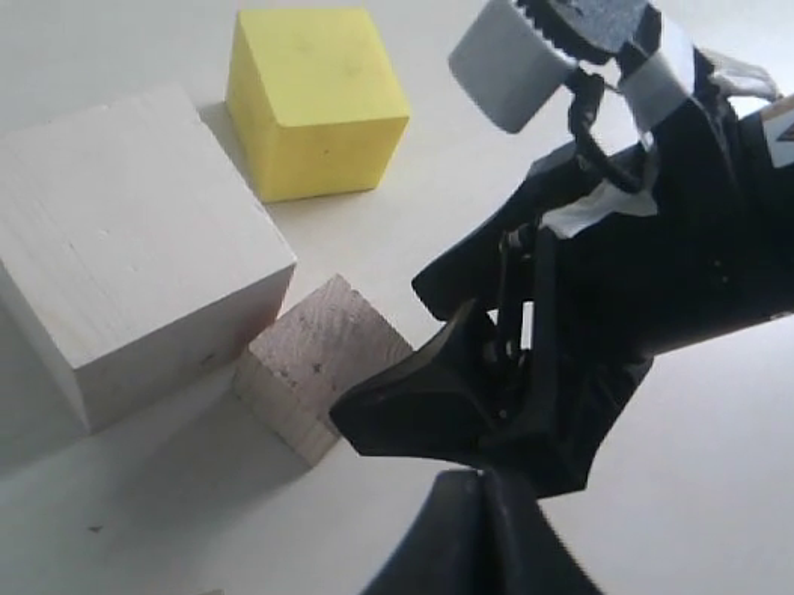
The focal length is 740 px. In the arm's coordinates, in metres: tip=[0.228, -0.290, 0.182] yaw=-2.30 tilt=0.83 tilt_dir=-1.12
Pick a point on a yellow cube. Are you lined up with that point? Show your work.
Yellow cube: at (317, 98)
Spot straight below the gripper: (284, 591)
Offset right in the image: about -0.015 m (measured parallel to the ground, though from here the point appears right of the landing spot)
Offset up in the image: about 0.193 m
Image right, in the arm's axes = (cos(yaw), sin(yaw)) = (cos(-2.30), sin(-2.30)) = (-0.666, -0.746)
Image up, in the arm's axes = (-sin(yaw), cos(yaw)) = (0.746, -0.666)
Move = offset right * image right + offset up * image up = -0.015 * (-0.666, -0.746) + 0.193 * (0.746, -0.666) = (0.154, -0.117) m
New position = tip + move = (0.228, -0.290) + (0.154, -0.117) = (0.382, -0.407) m
Length of the move = sqrt(0.154^2 + (-0.117)^2) = 0.193 m
Lined up (within 0.02 m)? 0.193 >= 0.02, so no
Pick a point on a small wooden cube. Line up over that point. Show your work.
Small wooden cube: at (333, 339)
Spot straight below the gripper: (284, 591)
Offset right in the image: about 0.001 m
Offset up in the image: about 0.088 m
Image right, in the arm's axes = (cos(yaw), sin(yaw)) = (cos(-2.30), sin(-2.30)) = (-0.666, -0.746)
Image up, in the arm's axes = (-sin(yaw), cos(yaw)) = (0.746, -0.666)
Move = offset right * image right + offset up * image up = 0.001 * (-0.666, -0.746) + 0.088 * (0.746, -0.666) = (0.065, -0.059) m
New position = tip + move = (0.228, -0.290) + (0.065, -0.059) = (0.293, -0.349) m
Length of the move = sqrt(0.065^2 + (-0.059)^2) = 0.088 m
Lined up already (within 0.02 m)? 0.088 >= 0.02, so no
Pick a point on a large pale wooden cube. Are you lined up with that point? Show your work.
Large pale wooden cube: at (145, 264)
Spot straight below the gripper: (284, 591)
Offset right in the image: about -0.066 m
Offset up in the image: about 0.094 m
Image right, in the arm's axes = (cos(yaw), sin(yaw)) = (cos(-2.30), sin(-2.30)) = (-0.666, -0.746)
Image up, in the arm's axes = (-sin(yaw), cos(yaw)) = (0.746, -0.666)
Move = offset right * image right + offset up * image up = -0.066 * (-0.666, -0.746) + 0.094 * (0.746, -0.666) = (0.114, -0.013) m
New position = tip + move = (0.228, -0.290) + (0.114, -0.013) = (0.342, -0.303) m
Length of the move = sqrt(0.114^2 + (-0.013)^2) = 0.115 m
Lined up (within 0.02 m)? 0.115 >= 0.02, so no
